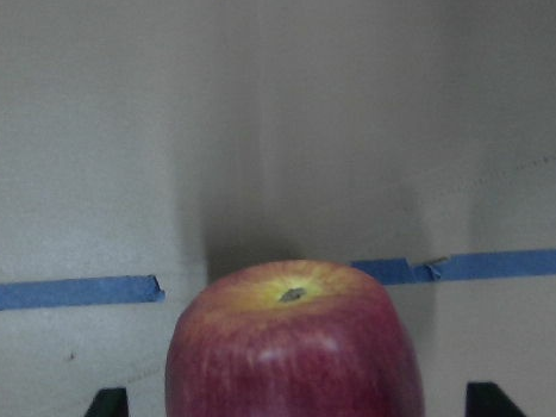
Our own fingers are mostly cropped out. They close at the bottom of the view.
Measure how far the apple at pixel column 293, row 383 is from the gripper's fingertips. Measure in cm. 2.9 cm.
